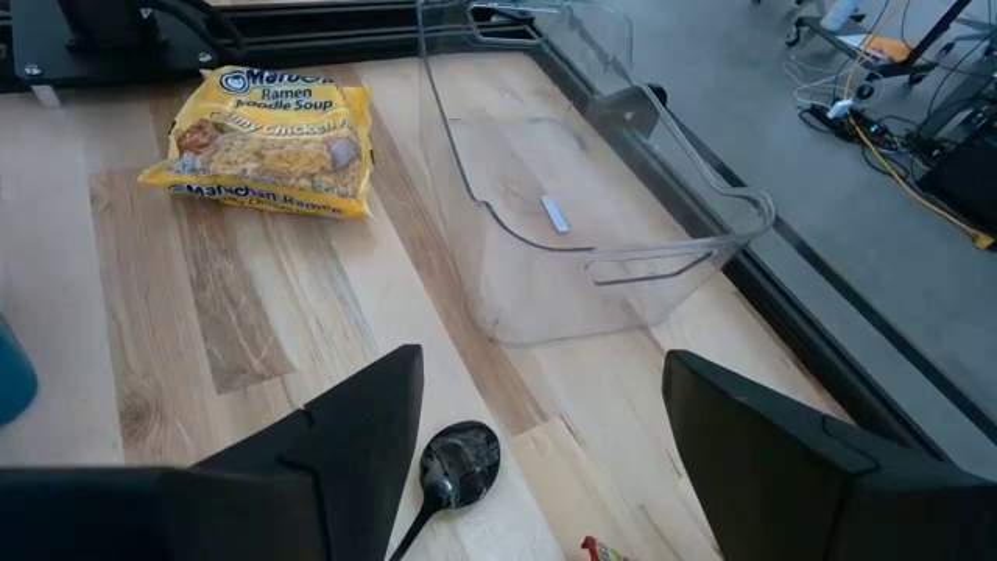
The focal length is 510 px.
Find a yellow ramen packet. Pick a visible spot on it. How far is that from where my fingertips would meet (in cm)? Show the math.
Where the fingertips would meet: pixel (548, 369), depth ≈ 10.9 cm
Yellow ramen packet: pixel (271, 127), depth ≈ 33.5 cm
Forward = object depth − fingertip depth = 33.5 − 10.9 = 22.6 cm
Right of the fingertips ≈ -16.2 cm
Down from the fingertips ≈ -12.3 cm
Distance = √(forward² + right² + down²) = √(22.6² + (-16.2)² + (-12.3)²) = 30.4 cm
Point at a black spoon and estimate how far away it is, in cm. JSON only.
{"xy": [461, 457], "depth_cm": 26.4}
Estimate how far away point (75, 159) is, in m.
0.342
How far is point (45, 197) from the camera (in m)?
0.319
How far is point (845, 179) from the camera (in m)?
2.284
